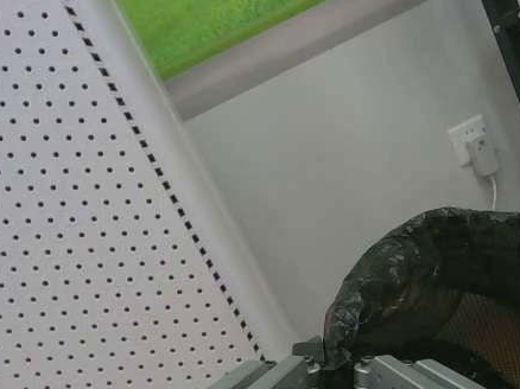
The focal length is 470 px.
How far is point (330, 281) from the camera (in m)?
1.015
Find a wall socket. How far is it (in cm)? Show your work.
Position in the image: (465, 133)
Opposite edges: (454, 147), (485, 134)
Span in pixels = sqrt((485 - 454)^2 + (147 - 134)^2) = 34 px
Physical span: about 6.8 cm
Depth = focal length * physical span / span in pixels = 470 * 6.8 / 34 = 94.0 cm
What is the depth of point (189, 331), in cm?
45.7
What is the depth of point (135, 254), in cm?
43.8
